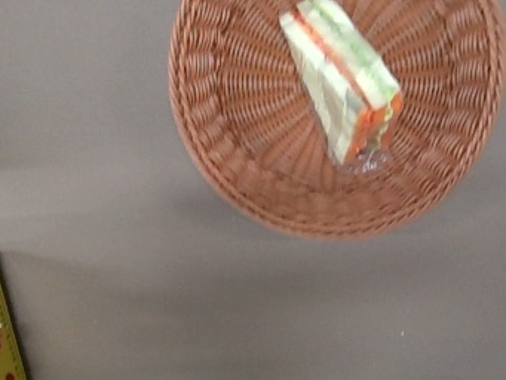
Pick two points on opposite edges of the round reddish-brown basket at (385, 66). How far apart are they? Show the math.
Real span: about 29.1 cm
Edges: (169, 66), (505, 66)
Span in the image = 505 - 169 = 336 px
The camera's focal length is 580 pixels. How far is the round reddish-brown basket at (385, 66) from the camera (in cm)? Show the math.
Distance = focal length * real span / span in the image = 580 * 29.1 / 336 = 50.2 cm
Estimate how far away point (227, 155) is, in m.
0.558
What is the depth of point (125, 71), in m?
0.569
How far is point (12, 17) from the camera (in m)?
0.559
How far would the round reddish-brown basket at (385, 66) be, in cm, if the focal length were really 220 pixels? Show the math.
Distance = focal length * real span / span in the image = 220 * 29.1 / 336 = 19.1 cm
